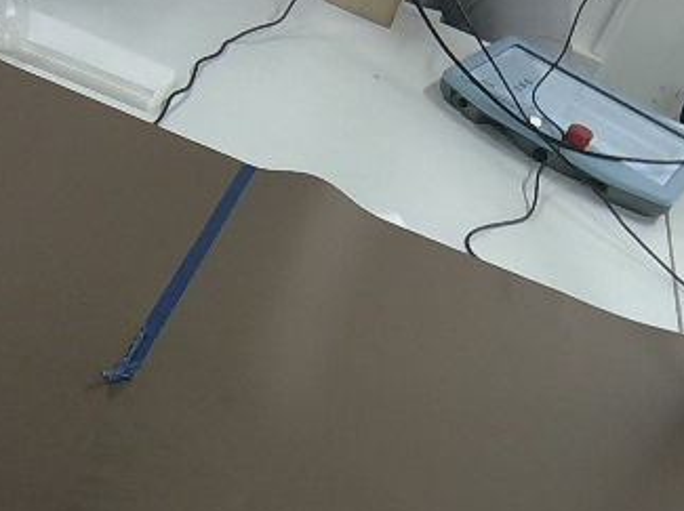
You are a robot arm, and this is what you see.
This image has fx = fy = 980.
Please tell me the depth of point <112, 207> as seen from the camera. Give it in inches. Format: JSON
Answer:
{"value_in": 23.6}
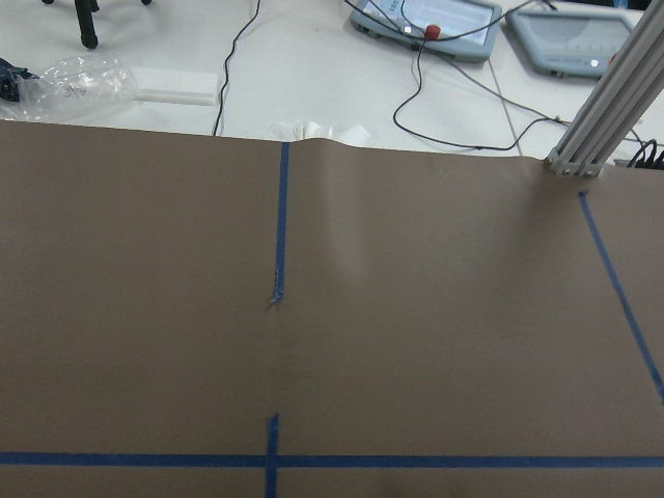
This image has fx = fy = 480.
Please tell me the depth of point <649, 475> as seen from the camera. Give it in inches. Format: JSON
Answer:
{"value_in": 17.6}
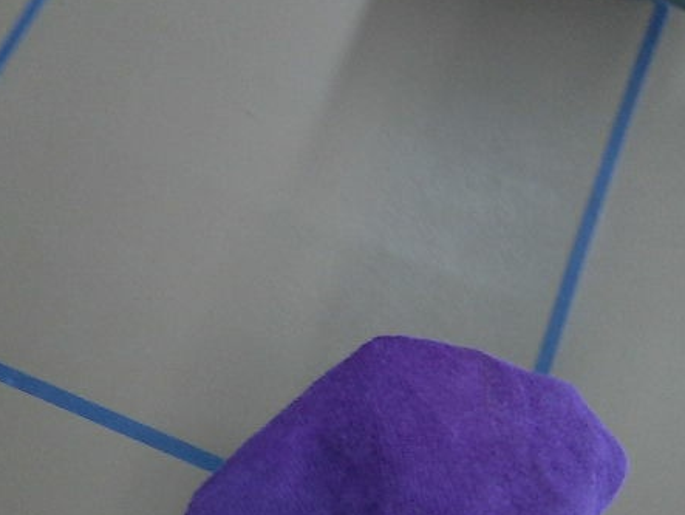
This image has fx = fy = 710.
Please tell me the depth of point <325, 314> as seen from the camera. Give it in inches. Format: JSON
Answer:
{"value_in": 16.9}
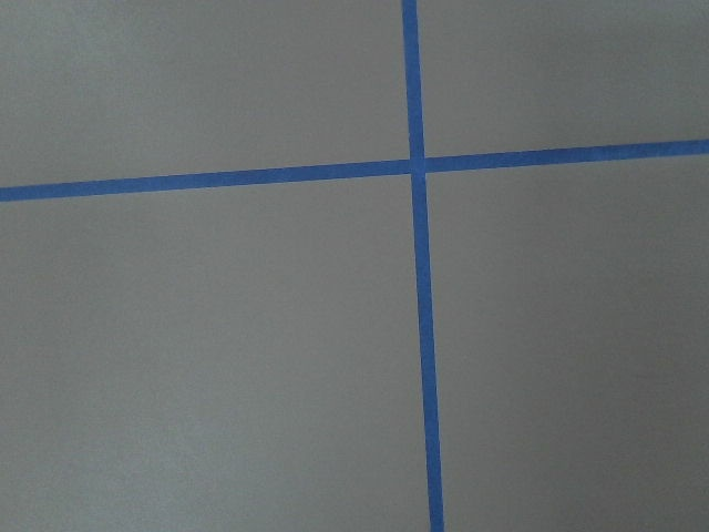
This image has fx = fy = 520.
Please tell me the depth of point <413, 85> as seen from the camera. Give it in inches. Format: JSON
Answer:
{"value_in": 13.5}
